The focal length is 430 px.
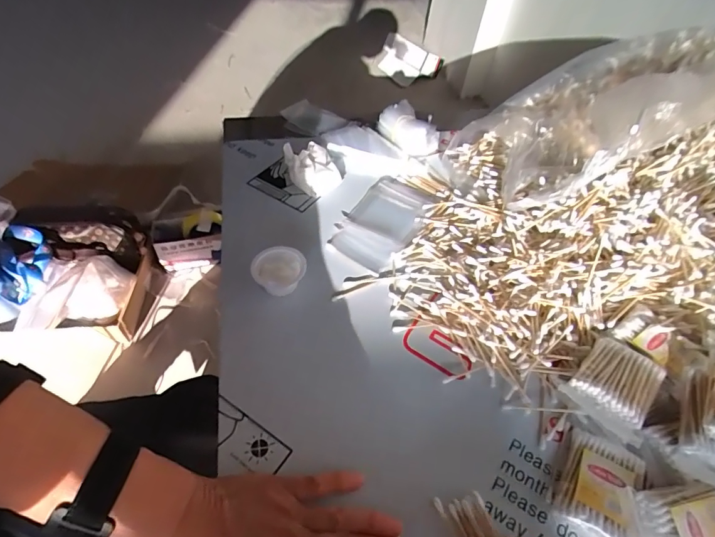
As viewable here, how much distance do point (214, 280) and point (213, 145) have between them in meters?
0.556

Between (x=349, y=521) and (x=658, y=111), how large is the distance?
0.461m

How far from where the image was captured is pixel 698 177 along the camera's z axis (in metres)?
0.545

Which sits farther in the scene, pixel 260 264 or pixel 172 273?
pixel 172 273

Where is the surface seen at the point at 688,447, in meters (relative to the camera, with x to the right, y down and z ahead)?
(0.261, 0.141, 0.337)

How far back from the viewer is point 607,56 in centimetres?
64.2

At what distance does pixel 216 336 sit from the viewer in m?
0.901

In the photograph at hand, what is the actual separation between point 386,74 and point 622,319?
1.544 m

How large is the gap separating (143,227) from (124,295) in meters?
0.179

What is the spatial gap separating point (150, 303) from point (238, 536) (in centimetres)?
78.4

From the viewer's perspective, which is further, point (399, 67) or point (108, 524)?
point (399, 67)

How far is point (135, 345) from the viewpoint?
0.897 metres

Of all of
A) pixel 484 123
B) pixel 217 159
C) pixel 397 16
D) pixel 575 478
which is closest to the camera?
pixel 575 478

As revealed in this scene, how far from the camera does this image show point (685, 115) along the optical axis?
40.9 centimetres

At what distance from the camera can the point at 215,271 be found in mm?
1026

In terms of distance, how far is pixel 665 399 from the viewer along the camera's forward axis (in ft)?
1.261

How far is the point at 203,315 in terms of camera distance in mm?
951

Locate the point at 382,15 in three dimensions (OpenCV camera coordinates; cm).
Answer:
(11.9, -121.4, 205.4)

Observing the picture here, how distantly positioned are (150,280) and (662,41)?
1.050 m

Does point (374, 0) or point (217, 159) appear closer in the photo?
point (217, 159)

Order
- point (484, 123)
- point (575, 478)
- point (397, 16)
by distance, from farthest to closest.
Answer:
1. point (397, 16)
2. point (484, 123)
3. point (575, 478)

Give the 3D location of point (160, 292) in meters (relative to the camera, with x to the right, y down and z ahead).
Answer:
(-0.451, 0.055, 0.977)

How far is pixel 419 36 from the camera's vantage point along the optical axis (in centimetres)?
199.1
